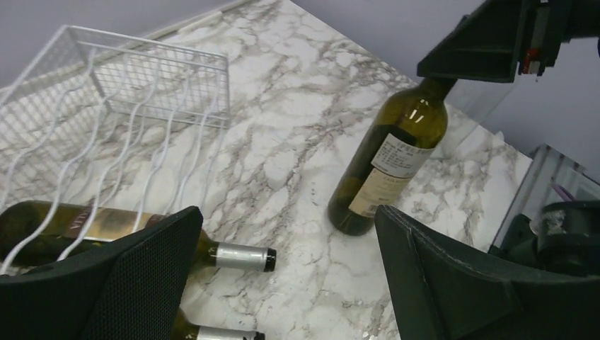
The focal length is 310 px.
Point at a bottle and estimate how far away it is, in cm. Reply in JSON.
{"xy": [407, 130], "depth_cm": 30.9}
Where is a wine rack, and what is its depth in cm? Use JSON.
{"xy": [115, 118], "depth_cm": 49.2}
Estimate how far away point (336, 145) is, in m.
0.542
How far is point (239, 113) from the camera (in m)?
0.544
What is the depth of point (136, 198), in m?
0.428
